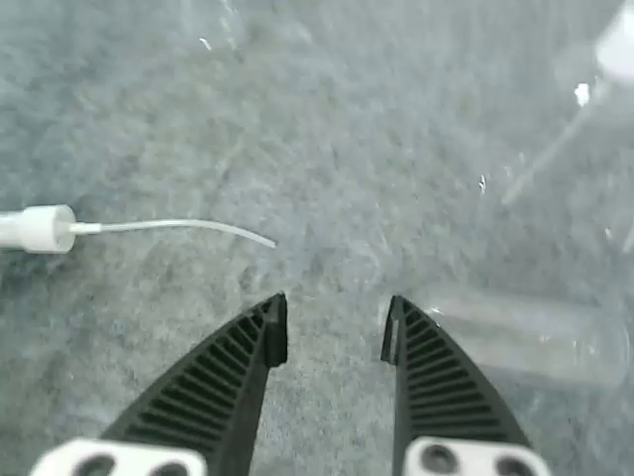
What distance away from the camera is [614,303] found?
22.9cm

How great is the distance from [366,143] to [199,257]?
4.41 inches

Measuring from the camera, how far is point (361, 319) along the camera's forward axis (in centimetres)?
22.6

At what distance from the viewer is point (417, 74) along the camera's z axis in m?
0.27

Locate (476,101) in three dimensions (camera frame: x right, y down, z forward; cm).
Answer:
(9.7, -8.0, 26.7)

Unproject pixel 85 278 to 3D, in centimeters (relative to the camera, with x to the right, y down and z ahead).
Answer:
(-11.5, 2.2, 22.8)

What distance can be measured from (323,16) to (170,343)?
0.21m

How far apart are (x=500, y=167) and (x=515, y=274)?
6.2 cm

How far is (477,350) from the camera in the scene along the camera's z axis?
0.726 ft

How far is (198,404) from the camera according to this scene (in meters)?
0.09

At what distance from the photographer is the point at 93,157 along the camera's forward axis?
0.24 m

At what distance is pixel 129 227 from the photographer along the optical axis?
9.23 inches

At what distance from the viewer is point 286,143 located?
252mm

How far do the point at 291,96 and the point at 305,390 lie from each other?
0.533 feet
